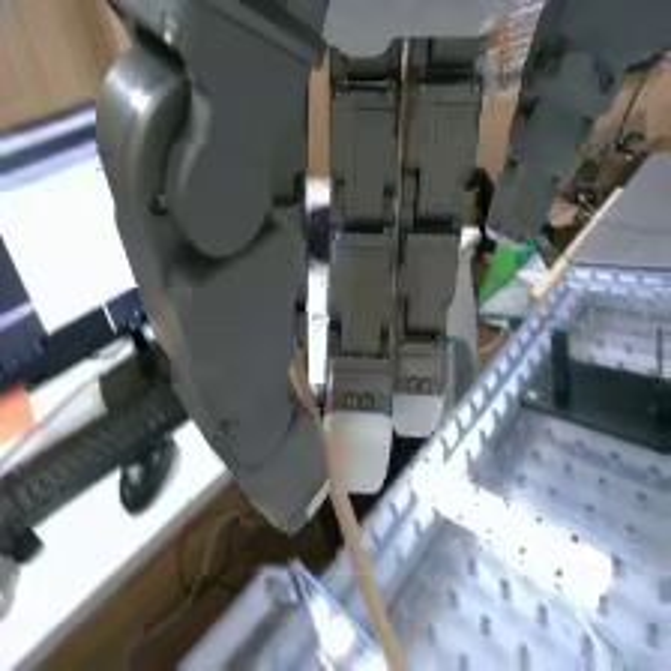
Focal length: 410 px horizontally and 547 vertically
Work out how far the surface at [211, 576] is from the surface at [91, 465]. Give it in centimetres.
91.5 cm
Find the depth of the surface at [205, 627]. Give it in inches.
50.2 in
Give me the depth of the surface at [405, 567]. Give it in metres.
0.310 m
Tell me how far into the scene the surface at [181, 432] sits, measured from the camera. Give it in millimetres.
658 mm
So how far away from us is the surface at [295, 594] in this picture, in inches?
10.2 in
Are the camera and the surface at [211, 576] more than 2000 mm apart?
Nope
